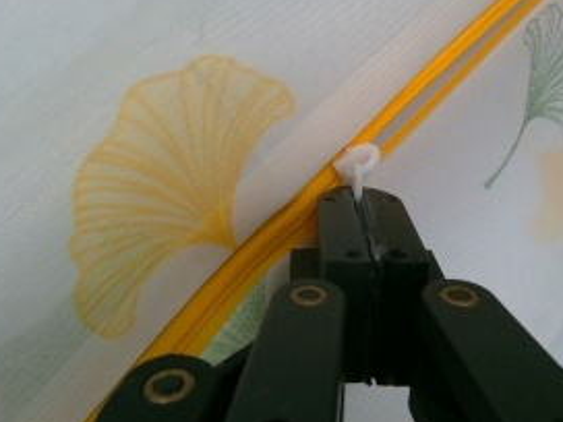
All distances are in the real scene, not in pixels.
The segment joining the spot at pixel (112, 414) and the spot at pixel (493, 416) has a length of forty-four millimetres.
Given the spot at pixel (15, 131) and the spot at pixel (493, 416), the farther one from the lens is the spot at pixel (15, 131).
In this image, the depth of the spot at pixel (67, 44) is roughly one hundred thirteen millimetres.
